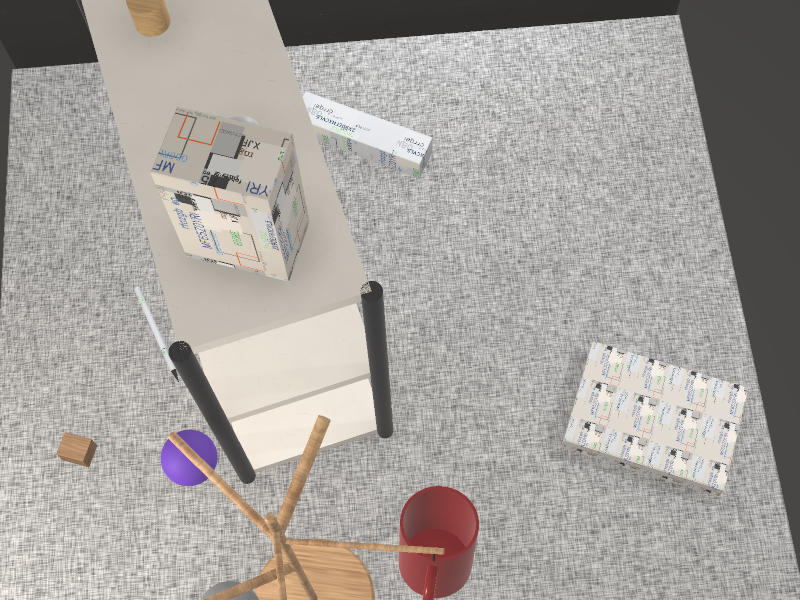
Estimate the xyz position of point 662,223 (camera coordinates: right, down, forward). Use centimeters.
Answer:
(34.9, -10.2, 156.5)

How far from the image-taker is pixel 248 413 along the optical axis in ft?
4.067

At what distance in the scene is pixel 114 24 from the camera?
1171mm

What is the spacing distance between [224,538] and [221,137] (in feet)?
2.081

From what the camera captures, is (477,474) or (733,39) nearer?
(477,474)

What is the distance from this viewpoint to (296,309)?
105.0 centimetres

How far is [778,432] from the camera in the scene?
2.123m

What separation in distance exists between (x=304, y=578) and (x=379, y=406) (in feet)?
0.711

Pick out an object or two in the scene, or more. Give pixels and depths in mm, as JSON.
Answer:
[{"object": "box", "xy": [368, 135], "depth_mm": 1577}, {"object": "cylinder", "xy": [149, 16], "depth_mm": 1136}]

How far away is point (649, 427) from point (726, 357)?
0.505ft

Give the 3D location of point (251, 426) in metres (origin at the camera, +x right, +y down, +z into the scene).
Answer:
(-0.183, 0.156, 1.449)

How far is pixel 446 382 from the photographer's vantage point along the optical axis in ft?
4.867

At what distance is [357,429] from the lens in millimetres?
1445

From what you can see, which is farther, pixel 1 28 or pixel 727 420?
pixel 1 28

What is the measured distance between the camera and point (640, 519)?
141.3 cm

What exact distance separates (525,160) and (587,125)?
103 mm

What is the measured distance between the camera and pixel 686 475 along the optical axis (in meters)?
1.399

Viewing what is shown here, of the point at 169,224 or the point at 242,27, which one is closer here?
the point at 169,224
